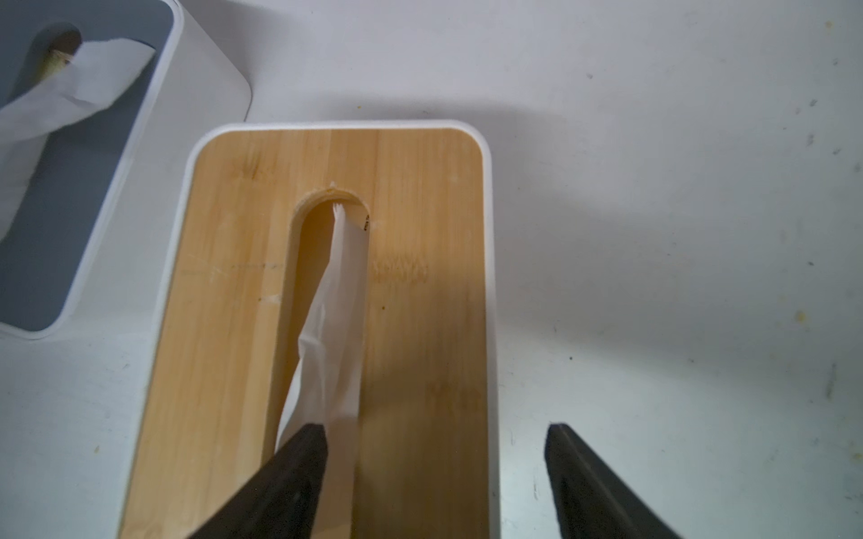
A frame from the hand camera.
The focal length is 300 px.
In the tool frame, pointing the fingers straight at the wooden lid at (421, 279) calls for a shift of 0.4 cm left and 3.8 cm up.
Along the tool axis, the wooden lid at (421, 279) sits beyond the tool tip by 2.9 cm.
